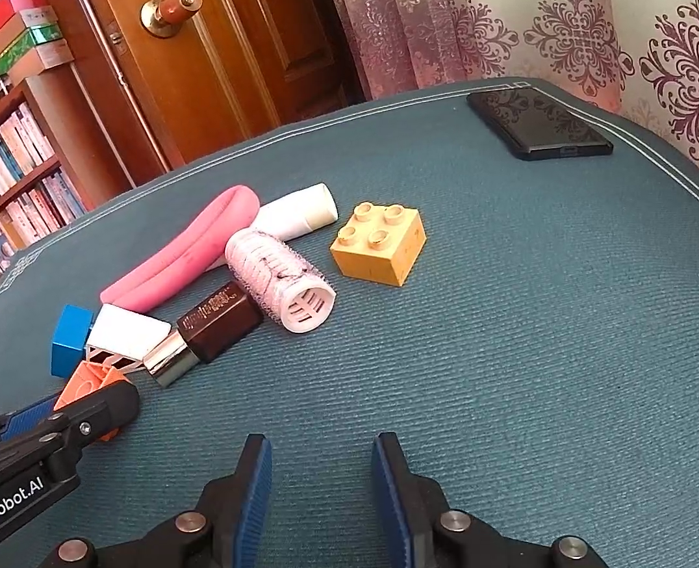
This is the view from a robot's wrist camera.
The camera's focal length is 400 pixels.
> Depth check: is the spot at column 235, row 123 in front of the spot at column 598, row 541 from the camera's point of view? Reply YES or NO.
NO
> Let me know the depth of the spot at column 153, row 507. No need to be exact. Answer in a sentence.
The distance from the camera to the spot at column 153, row 507 is 0.12 meters.
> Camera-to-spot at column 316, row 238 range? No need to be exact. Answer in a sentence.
The distance from the camera to the spot at column 316, row 238 is 0.23 meters.
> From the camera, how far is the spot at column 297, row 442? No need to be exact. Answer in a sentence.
The depth of the spot at column 297, row 442 is 0.13 meters.
